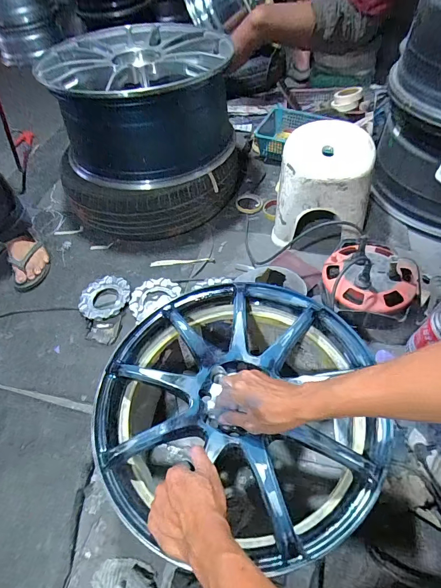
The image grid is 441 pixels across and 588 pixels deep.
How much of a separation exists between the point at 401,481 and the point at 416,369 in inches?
14.25

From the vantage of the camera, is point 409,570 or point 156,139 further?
point 156,139

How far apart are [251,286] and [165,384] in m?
0.24

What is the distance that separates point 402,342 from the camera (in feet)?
2.52

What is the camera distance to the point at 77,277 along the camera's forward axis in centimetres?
95.5

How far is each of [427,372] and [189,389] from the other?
0.33 meters

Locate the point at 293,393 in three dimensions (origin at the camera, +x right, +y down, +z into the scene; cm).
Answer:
(9.5, 13.0, 45.3)

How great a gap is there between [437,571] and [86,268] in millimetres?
963

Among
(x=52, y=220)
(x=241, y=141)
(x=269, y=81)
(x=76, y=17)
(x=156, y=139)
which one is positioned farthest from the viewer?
(x=76, y=17)

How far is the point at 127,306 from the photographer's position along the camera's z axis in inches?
34.57

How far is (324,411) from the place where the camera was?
42.0cm

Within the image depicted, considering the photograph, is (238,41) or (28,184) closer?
(238,41)

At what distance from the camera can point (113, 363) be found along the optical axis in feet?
1.90

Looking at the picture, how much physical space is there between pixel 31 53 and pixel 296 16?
1.73 metres

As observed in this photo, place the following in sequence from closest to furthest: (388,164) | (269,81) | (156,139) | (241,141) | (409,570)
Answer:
(409,570), (156,139), (388,164), (241,141), (269,81)

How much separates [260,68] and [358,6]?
1.194 ft

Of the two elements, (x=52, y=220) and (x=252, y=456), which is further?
(x=52, y=220)

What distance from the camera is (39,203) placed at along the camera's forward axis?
117.8cm

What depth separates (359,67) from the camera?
50.15 inches

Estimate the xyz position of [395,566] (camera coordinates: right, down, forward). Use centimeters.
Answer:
(26.8, 41.6, 53.1)

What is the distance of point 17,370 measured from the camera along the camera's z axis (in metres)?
0.80

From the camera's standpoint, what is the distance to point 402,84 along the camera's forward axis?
795mm

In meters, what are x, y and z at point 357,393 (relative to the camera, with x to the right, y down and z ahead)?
(0.156, 0.113, 0.395)
